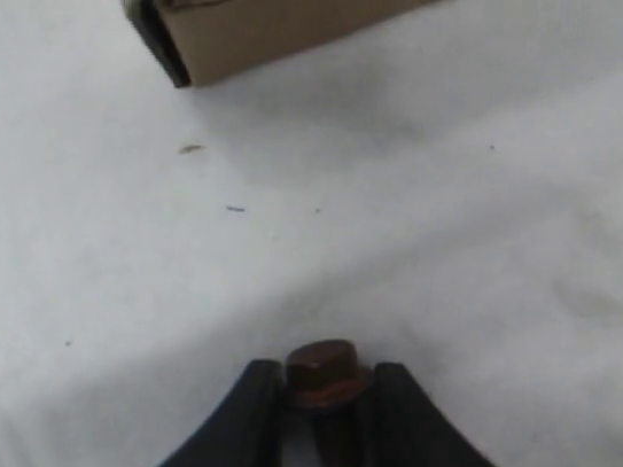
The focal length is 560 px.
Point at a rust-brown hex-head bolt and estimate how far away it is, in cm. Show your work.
Position in the image: (326, 378)
Opposite edges: (287, 378), (370, 372)
Apparent size = √((370 − 287)² + (378 − 372)²) = 83 px
Actual size ≈ 1.7 cm
Distance = focal length × actual size / apparent size = 560 × 1.7 / 83 = 11.5 cm
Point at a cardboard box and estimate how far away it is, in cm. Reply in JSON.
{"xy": [203, 40], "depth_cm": 10.1}
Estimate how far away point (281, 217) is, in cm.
12.8
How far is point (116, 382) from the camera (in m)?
0.125
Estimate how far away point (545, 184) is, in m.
0.133
